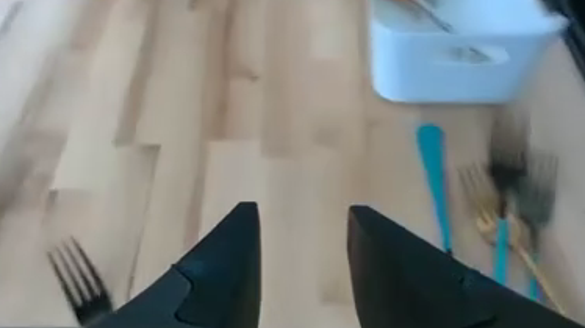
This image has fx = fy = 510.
tool-frame planar fingertip move to the fork at <83, 286>: Left 137 mm; down 168 mm.
the teal handle at <430, 133> distance from fingertips: 326 mm.
